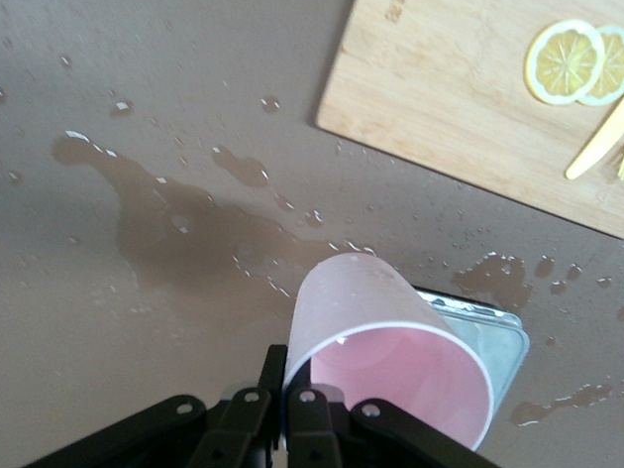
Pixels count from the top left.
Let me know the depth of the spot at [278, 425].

13.2 centimeters

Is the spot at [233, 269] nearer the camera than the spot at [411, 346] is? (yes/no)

no

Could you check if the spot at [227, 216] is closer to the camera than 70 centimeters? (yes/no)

yes

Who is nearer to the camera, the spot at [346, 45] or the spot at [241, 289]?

the spot at [346, 45]

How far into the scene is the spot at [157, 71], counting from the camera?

27.4 centimeters

